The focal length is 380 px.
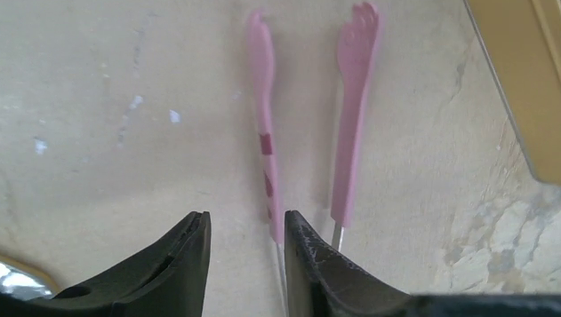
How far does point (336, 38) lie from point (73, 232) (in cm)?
18.8

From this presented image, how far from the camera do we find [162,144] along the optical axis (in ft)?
0.697

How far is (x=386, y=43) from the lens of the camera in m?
0.240

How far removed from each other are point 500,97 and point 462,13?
0.065 m

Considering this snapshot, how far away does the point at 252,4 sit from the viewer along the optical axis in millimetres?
214

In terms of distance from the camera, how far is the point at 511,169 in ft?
0.925

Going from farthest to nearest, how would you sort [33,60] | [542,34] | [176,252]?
[542,34] > [33,60] > [176,252]

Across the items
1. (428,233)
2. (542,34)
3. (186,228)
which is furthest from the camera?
(428,233)

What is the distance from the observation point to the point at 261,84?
0.220m

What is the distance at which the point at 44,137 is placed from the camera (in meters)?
0.195

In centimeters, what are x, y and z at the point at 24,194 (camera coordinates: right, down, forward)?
(-13.7, 1.9, 19.7)

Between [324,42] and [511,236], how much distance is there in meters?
0.206

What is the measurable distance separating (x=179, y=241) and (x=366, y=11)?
186mm

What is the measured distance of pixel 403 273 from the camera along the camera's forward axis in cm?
27.1

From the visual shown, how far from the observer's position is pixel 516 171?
28.4cm

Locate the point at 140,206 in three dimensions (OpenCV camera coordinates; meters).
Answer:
(-0.080, 0.027, 0.215)

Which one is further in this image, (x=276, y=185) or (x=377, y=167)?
(x=377, y=167)

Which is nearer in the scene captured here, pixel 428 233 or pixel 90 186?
pixel 90 186

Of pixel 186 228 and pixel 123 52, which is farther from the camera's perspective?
pixel 123 52

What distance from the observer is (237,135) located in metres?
0.223

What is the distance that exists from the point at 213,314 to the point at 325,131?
13.4cm

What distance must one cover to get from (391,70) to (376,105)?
0.024 meters

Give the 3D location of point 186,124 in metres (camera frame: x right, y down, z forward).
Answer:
(-0.053, -0.019, 0.214)
